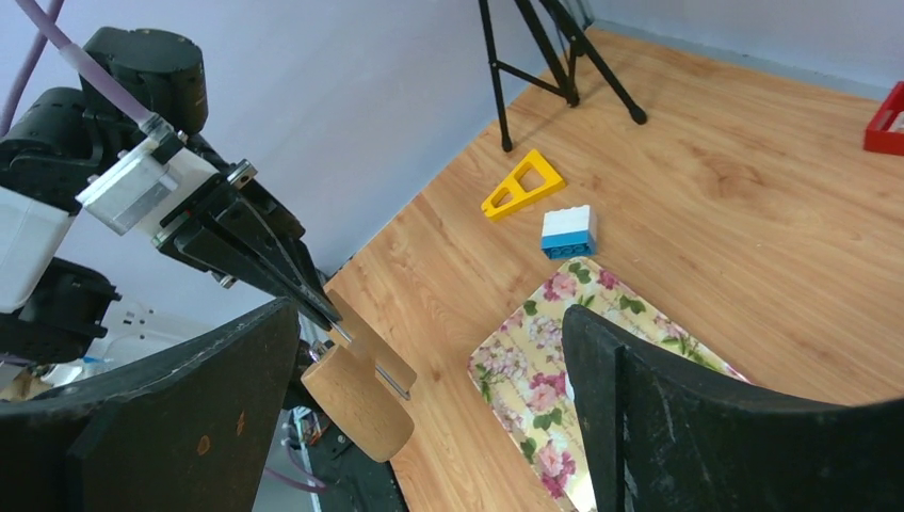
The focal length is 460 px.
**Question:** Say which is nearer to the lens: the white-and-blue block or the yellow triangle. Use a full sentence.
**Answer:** Checking the white-and-blue block against the yellow triangle, the one with less depth is the white-and-blue block.

